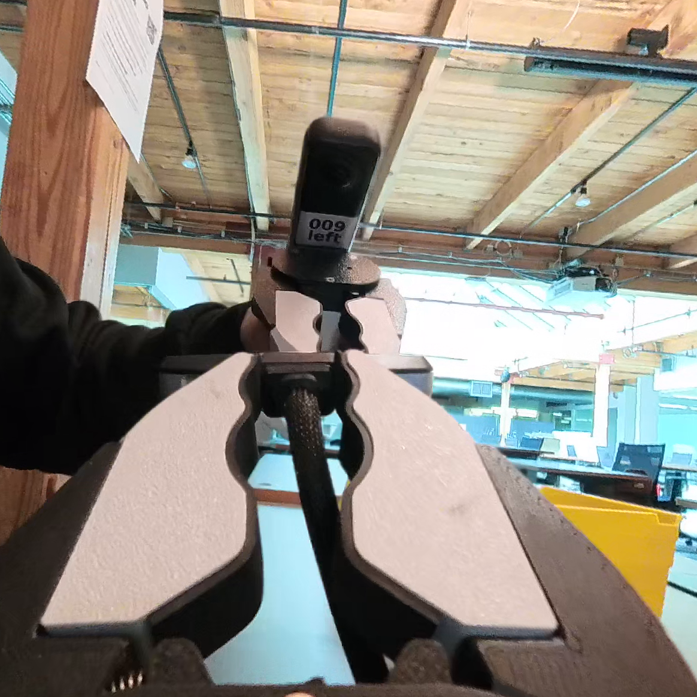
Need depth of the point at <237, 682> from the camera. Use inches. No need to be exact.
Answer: About 10 in.
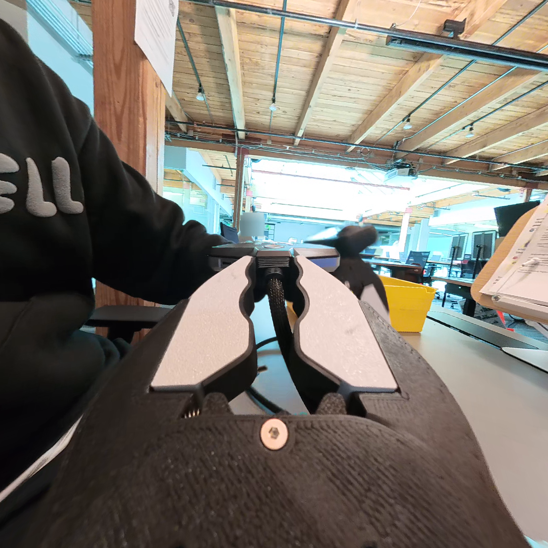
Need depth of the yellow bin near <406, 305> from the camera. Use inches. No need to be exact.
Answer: About 19 in.
